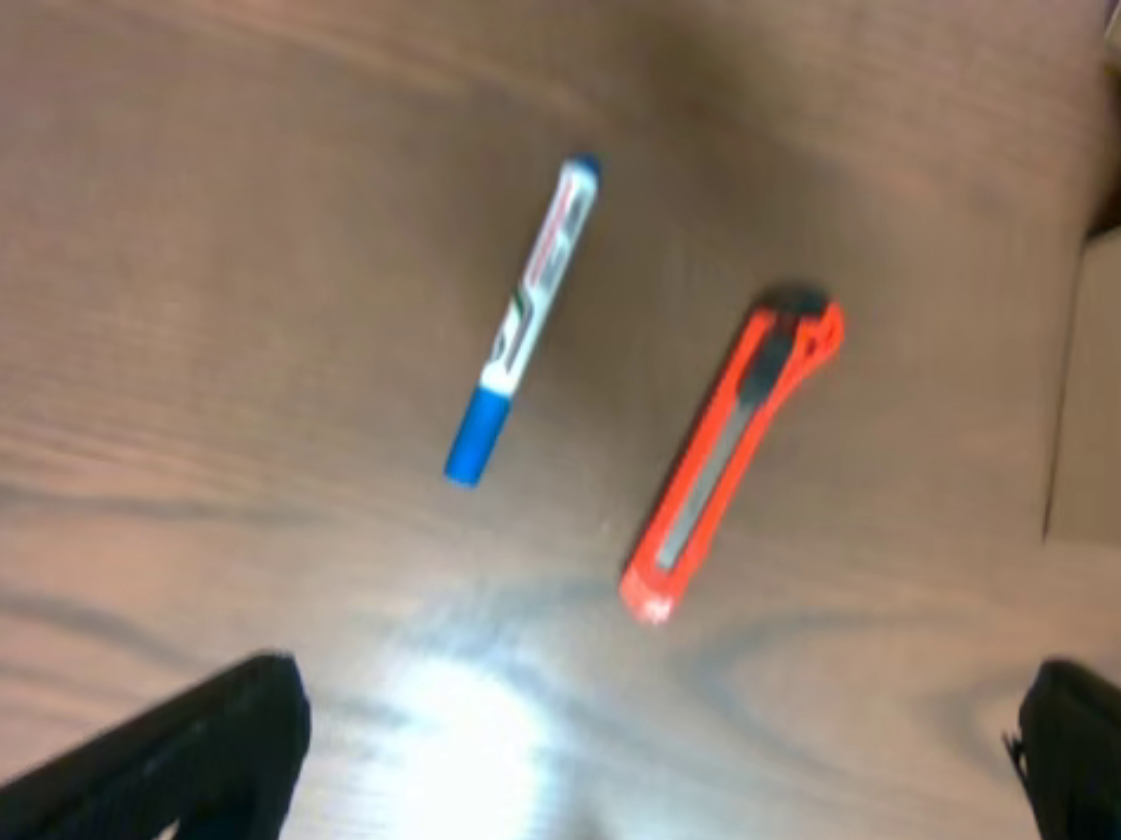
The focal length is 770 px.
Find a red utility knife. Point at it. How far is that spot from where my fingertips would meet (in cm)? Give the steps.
Where the fingertips would meet: at (648, 698), depth: about 9.5 cm
Red utility knife: at (788, 341), depth: about 31.3 cm
Ahead = object depth - fingertip depth = 31.3 - 9.5 = 21.8 cm
Right of the fingertips: about 5.5 cm
Down from the fingertips: about -6.8 cm
Total distance = sqrt(ahead^2 + right^2 + down^2) = sqrt(21.8^2 + 5.5^2 + (-6.8)^2) = 23.5 cm
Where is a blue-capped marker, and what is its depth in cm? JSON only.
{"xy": [533, 299], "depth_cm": 30.2}
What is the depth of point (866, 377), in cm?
33.0
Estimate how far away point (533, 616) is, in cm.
31.1
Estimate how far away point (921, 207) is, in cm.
33.6
